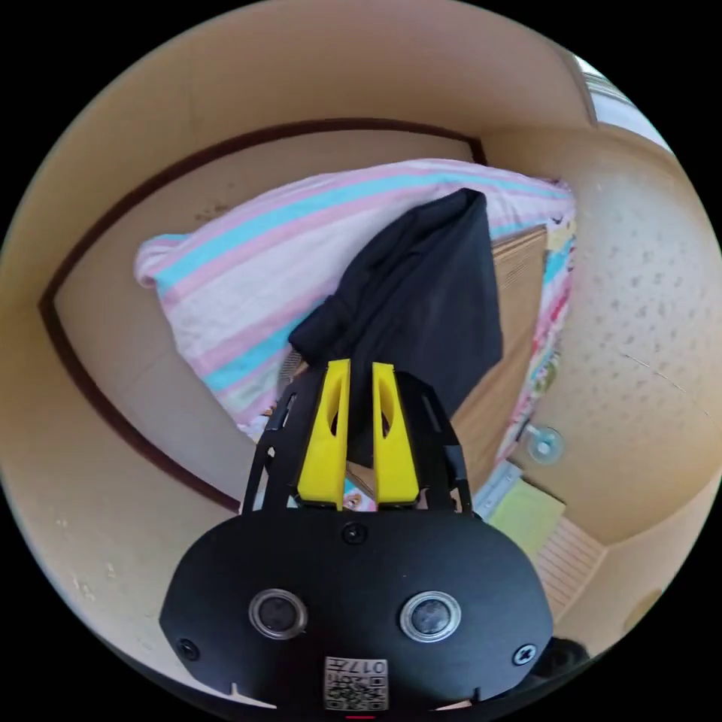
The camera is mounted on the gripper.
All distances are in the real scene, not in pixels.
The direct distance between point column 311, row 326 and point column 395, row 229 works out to 6.3 inches.
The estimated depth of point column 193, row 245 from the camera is 5.3 inches.
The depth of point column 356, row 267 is 9.1 inches.
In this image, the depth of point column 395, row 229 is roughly 9.1 inches.
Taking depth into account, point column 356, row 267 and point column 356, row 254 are 0.7 inches apart.
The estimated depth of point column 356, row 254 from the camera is 9.1 inches.
